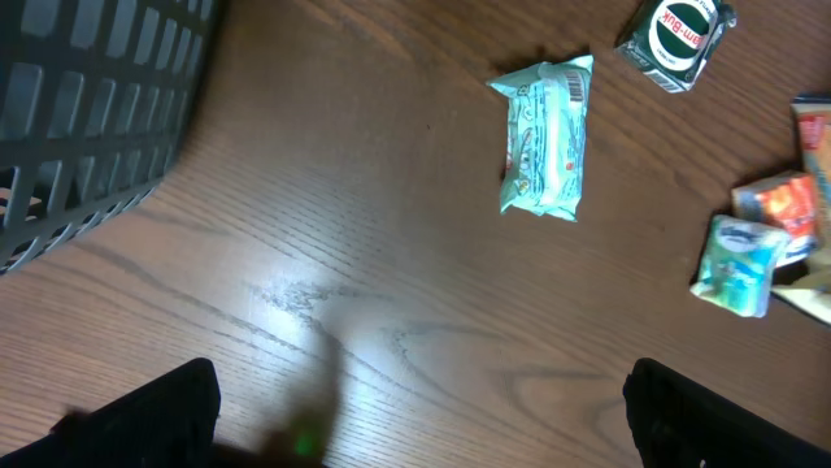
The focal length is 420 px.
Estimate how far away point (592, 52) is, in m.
0.331
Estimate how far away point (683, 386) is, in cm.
7.8
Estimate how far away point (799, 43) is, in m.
0.342
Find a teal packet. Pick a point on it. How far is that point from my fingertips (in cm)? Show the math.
Where the fingertips would meet: pixel (415, 384), depth ≈ 9.5 cm
Teal packet: pixel (547, 89), depth ≈ 30.0 cm
Forward = object depth − fingertip depth = 30.0 − 9.5 = 20.5 cm
Right of the fingertips ≈ 9.2 cm
Down from the fingertips ≈ -13.8 cm
Straight-line distance = √(forward² + right² + down²) = √(20.5² + 9.2² + (-13.8)²) = 26.4 cm
